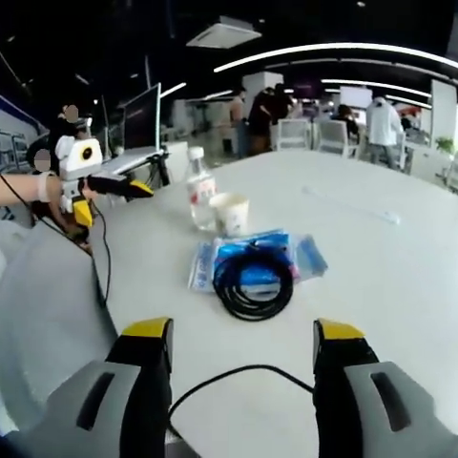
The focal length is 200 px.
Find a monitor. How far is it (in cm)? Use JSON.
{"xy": [140, 129], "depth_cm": 62.9}
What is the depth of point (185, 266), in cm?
34.8
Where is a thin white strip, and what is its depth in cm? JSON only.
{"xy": [178, 86], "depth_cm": 378.3}
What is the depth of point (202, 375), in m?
0.18
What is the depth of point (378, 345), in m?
0.18
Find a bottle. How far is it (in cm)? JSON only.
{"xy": [200, 180], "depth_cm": 38.0}
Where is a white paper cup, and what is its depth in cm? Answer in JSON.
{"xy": [232, 210], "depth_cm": 34.9}
